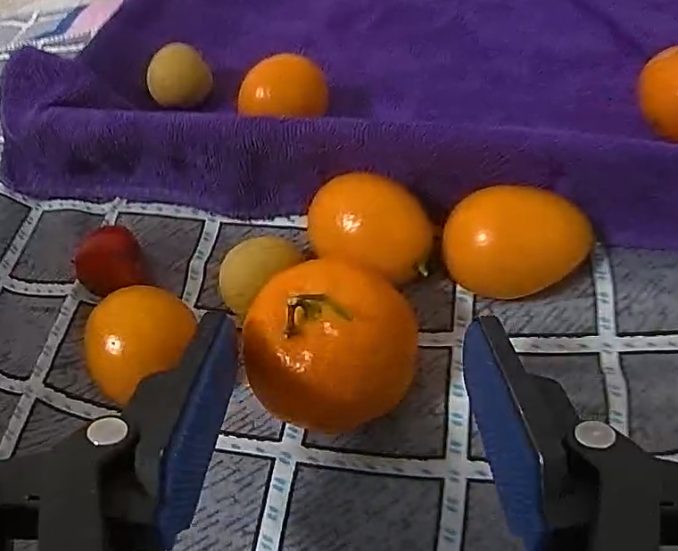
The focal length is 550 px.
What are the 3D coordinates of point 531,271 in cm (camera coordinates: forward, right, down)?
(13.9, 5.1, 0.0)

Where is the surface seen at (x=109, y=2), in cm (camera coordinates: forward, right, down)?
(30.0, -15.0, -17.0)

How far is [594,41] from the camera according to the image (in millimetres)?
208

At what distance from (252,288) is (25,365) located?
84 millimetres

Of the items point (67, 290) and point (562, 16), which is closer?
point (67, 290)

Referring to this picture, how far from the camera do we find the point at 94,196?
0.652 feet

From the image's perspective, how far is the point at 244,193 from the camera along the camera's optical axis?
0.575 ft

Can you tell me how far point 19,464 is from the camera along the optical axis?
0.074 m

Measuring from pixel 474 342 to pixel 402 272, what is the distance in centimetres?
4.4

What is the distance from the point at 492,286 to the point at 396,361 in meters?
0.039

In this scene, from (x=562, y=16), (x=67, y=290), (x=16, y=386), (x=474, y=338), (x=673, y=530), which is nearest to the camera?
(x=673, y=530)

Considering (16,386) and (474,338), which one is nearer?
(474,338)

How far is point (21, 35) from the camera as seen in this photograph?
29.7 cm

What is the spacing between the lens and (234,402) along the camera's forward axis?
0.148 m

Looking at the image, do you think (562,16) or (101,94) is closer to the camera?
(101,94)

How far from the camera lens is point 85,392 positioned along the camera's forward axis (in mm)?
153

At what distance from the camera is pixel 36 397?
152 millimetres

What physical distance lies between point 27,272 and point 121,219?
4.3 centimetres

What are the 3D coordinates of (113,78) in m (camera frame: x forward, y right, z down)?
(0.201, -0.093, -0.078)

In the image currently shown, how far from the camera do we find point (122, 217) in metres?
0.191

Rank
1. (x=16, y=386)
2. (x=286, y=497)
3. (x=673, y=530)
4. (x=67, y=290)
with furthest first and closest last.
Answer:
(x=67, y=290) → (x=16, y=386) → (x=286, y=497) → (x=673, y=530)

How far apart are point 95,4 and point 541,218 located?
310 mm

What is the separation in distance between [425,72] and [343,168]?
8.0 centimetres
